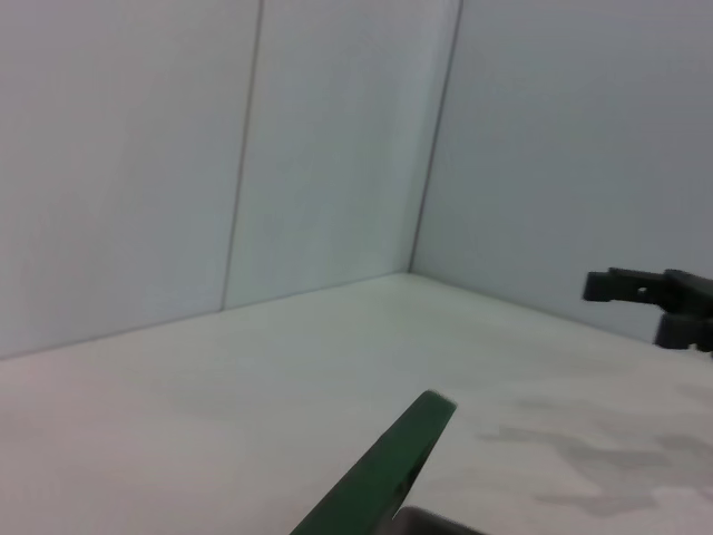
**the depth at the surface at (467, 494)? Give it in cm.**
Roughly 39.6 cm.

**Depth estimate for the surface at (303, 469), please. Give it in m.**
The surface at (303, 469) sits about 0.389 m away.

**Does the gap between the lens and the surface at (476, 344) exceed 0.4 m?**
yes

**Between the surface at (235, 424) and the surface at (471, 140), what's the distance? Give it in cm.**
About 58.5 cm apart.

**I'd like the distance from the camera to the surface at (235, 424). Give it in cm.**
42.8 cm.

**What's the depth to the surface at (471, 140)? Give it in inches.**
Estimated at 35.2 in.

